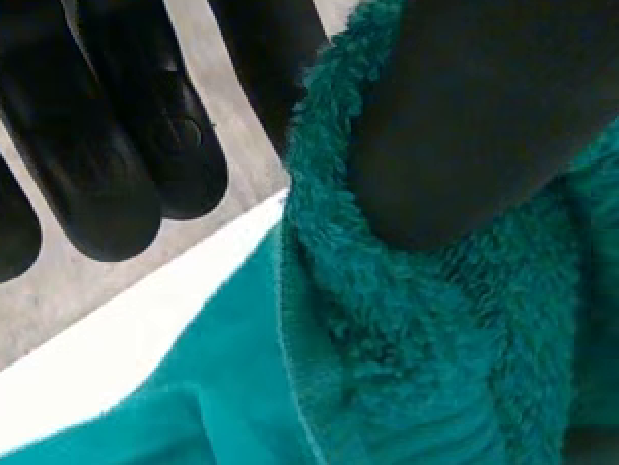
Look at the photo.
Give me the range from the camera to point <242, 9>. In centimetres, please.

15.0

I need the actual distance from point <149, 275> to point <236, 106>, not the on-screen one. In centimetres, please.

16.0

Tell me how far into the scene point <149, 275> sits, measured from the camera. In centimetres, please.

64.8

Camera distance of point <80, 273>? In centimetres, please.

62.2

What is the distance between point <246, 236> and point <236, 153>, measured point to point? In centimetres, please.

8.6

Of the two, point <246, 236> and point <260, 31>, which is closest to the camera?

point <260, 31>

